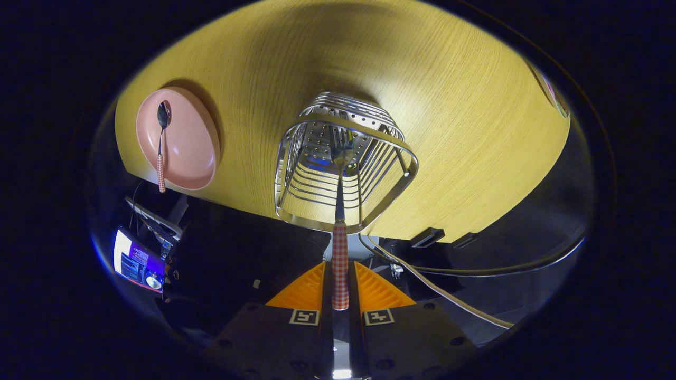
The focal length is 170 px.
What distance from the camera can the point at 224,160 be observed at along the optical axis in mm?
205

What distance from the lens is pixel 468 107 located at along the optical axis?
13.0 centimetres

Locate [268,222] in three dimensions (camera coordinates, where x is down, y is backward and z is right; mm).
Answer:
(66, -357, -163)

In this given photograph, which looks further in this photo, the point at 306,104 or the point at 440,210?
the point at 440,210

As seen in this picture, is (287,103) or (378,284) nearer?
(378,284)

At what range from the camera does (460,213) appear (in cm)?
28.8

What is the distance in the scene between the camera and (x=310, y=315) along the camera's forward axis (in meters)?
0.062

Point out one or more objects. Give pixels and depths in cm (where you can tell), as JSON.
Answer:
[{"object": "fork", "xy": [340, 248], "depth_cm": 12.6}, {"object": "wooden table", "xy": [449, 105], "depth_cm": 13.5}, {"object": "spoon", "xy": [161, 148]}, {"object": "wire cutlery holder", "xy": [288, 158]}, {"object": "pink plate", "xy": [193, 142]}, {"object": "lit screen", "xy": [137, 261]}]

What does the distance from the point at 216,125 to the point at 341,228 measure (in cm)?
21.1

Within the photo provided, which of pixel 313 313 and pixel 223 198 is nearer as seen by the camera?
pixel 313 313

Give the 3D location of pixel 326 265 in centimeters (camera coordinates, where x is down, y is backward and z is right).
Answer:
(6.3, -12.9, -1.3)

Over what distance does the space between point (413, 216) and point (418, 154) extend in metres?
0.147

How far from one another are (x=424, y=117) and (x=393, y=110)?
37 mm

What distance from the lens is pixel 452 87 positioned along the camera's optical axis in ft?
0.380

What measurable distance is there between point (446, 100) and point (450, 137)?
54 millimetres

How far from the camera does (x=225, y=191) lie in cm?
25.8

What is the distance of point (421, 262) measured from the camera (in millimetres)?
840

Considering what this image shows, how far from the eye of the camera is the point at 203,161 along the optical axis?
197 mm
